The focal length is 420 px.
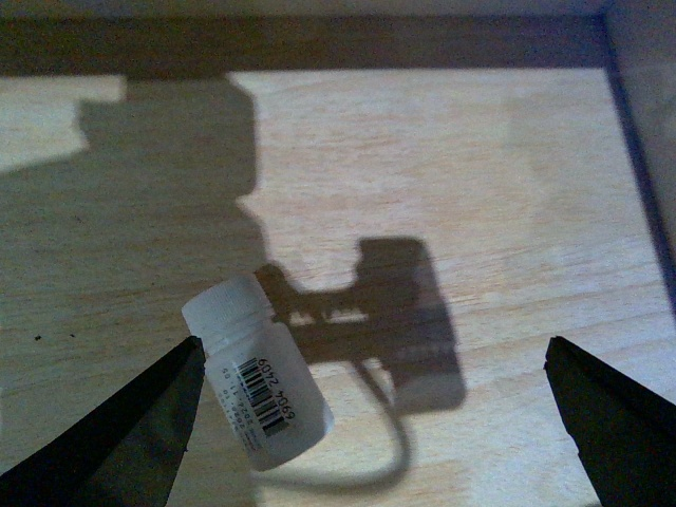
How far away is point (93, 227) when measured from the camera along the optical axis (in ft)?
0.500

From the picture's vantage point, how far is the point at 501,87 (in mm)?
191

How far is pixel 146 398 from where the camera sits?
7.6cm

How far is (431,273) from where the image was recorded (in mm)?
168

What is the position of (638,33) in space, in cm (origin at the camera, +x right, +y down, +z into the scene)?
(13.7, -10.3, 19.0)

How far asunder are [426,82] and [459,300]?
0.318 feet

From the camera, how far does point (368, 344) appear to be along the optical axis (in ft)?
0.518

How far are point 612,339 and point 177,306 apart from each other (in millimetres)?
173

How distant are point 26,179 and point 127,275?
0.052m

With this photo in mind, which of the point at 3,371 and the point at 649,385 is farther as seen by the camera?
the point at 649,385

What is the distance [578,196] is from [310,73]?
0.423ft

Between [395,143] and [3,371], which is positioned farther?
[395,143]

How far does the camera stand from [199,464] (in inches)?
5.55

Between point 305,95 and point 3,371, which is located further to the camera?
point 305,95

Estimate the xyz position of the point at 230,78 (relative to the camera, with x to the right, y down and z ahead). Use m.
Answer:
(-0.044, -0.074, 0.173)

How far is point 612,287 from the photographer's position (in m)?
0.177

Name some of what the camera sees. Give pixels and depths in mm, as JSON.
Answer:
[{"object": "bottle", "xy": [259, 386], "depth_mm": 118}]

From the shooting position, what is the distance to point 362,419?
5.98 inches
